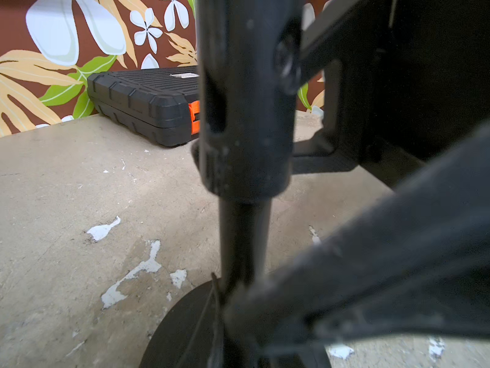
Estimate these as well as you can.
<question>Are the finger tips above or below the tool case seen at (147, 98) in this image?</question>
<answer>In the image, the finger tips are below the tool case seen at (147, 98).</answer>
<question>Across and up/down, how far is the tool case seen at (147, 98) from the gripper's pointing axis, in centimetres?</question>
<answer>It's 14.8cm to the left and 5.0cm up.</answer>
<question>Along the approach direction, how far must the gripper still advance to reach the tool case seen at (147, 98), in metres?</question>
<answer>0.280m ahead.</answer>
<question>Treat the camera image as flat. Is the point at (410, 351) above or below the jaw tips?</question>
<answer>In the camera image, the point at (410, 351) is below the jaw tips.</answer>
